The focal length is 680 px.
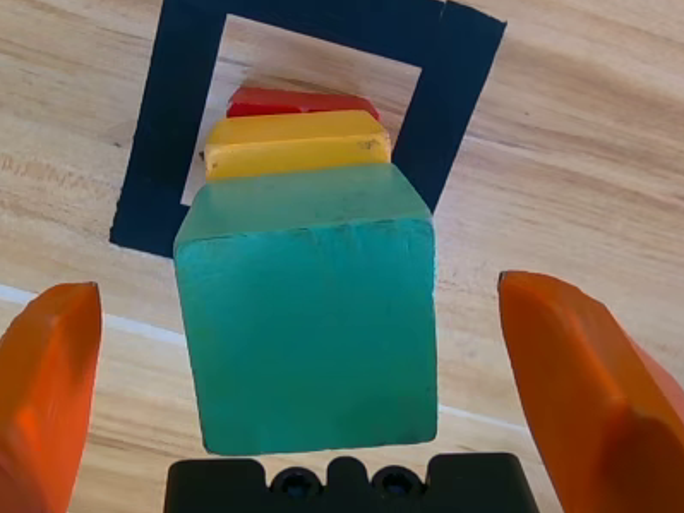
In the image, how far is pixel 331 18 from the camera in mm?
207

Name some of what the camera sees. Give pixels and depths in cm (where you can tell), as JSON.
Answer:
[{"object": "small plain red cube", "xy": [300, 103]}, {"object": "small matte teal-green cube", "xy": [307, 309], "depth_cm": 11.5}, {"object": "small plain yellow cube", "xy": [295, 146], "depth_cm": 14.7}]

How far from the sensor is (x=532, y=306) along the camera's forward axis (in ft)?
0.414

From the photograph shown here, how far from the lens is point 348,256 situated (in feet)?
0.372

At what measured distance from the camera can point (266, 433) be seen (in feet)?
0.397

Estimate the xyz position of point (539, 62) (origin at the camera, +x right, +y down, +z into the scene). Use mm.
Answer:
(60, -60, 216)

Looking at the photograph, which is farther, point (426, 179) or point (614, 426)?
point (426, 179)

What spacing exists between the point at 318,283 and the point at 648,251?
16.5 cm

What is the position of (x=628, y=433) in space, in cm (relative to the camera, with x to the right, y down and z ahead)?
(4.0, 2.5, 10.0)

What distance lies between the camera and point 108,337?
236 millimetres

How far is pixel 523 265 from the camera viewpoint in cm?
23.8

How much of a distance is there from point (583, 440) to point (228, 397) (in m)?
0.058

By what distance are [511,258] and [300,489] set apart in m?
0.167

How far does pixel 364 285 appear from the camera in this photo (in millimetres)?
115

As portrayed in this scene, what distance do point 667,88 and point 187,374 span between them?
185 millimetres

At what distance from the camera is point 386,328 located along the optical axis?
0.118 metres

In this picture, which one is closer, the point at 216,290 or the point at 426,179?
the point at 216,290

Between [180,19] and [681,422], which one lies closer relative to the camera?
[681,422]
